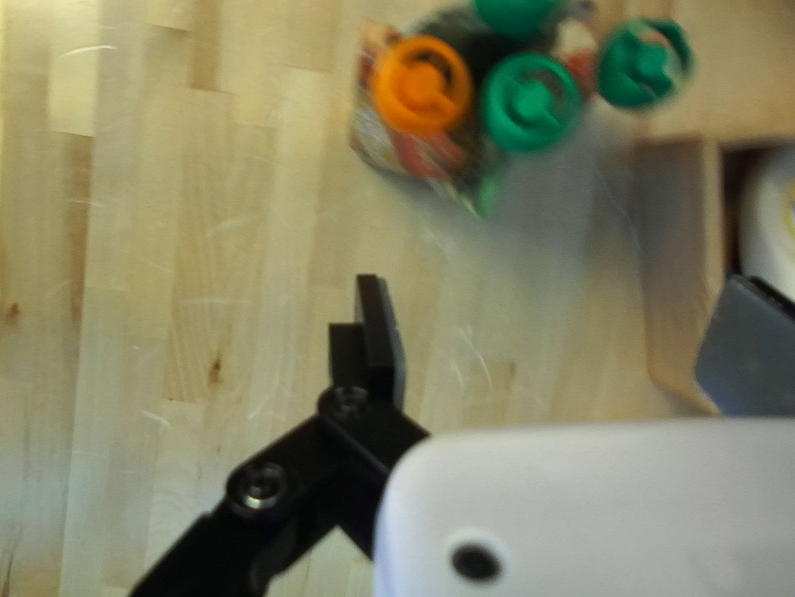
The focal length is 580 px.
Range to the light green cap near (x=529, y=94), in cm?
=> 20.0 centimetres
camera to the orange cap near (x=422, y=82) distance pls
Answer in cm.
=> 19.9 centimetres
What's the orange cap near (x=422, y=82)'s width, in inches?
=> 1.3 inches
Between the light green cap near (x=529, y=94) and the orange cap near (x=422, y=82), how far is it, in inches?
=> 1.5 inches
